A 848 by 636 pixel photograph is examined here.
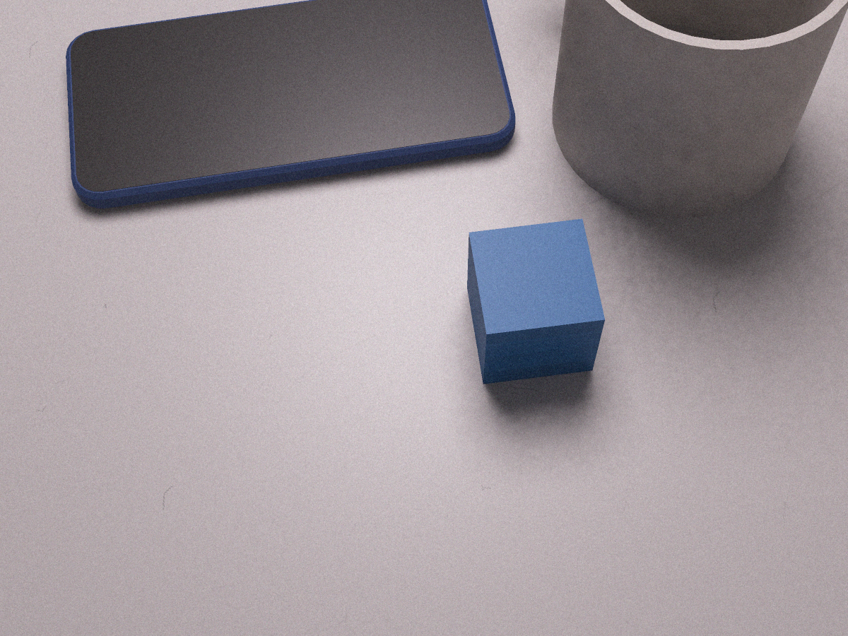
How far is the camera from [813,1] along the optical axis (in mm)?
368

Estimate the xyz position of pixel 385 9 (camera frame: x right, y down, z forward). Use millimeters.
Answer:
(-13, -104, 420)

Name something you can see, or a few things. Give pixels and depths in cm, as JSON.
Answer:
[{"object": "block", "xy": [533, 301], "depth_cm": 34.0}]

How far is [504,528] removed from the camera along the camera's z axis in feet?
1.129

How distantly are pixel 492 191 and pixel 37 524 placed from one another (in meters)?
0.169

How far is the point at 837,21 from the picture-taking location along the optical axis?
0.330 metres

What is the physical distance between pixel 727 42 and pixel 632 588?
5.74 inches

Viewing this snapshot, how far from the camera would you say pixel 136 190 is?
0.389m

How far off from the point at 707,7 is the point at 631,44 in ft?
0.305

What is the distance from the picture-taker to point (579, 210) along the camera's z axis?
39.2 centimetres

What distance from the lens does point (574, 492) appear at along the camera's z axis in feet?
1.145

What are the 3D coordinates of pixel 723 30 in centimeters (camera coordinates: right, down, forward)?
(10.0, -9.5, 41.5)

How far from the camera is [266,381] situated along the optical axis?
36.6 centimetres

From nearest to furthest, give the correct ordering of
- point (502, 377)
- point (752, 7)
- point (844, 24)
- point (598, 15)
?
point (598, 15) < point (502, 377) < point (752, 7) < point (844, 24)

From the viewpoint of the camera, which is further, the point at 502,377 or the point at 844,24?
the point at 844,24

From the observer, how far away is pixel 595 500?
348 millimetres

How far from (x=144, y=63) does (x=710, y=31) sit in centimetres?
18.8

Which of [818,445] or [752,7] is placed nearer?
[818,445]
